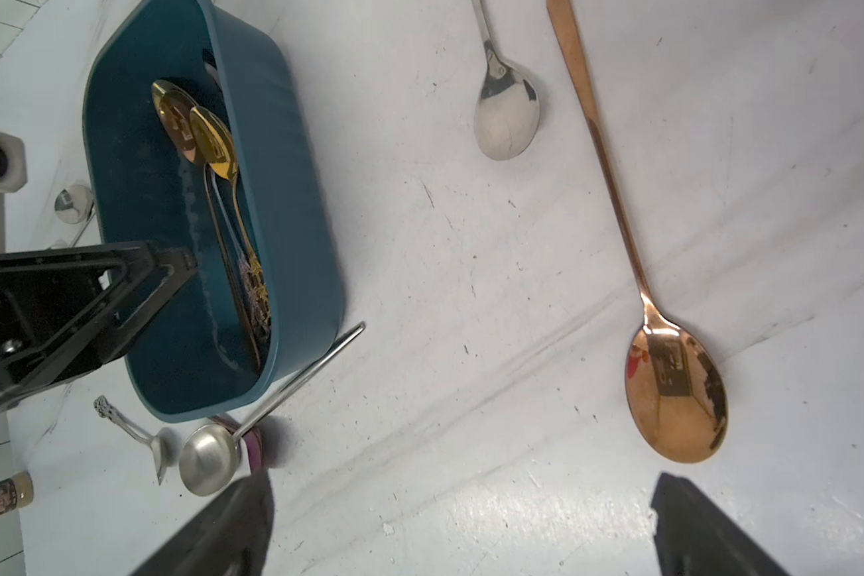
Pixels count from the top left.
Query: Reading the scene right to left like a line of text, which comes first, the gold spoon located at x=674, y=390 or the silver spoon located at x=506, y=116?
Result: the gold spoon
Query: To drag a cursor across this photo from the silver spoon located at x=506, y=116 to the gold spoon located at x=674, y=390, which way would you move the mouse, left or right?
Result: right
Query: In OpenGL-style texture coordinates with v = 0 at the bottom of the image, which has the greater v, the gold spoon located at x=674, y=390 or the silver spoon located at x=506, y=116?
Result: the silver spoon
